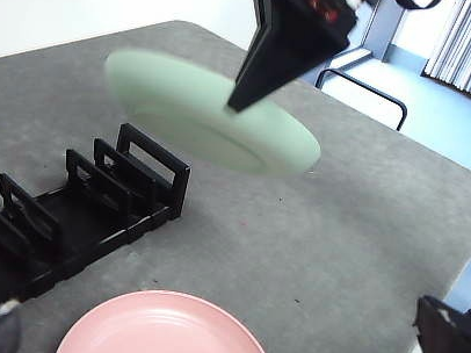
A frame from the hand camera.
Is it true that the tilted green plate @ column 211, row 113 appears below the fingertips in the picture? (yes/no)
No.
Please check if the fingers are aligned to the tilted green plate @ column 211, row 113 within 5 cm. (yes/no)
Yes.
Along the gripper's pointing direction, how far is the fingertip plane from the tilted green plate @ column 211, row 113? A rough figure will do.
30 cm.
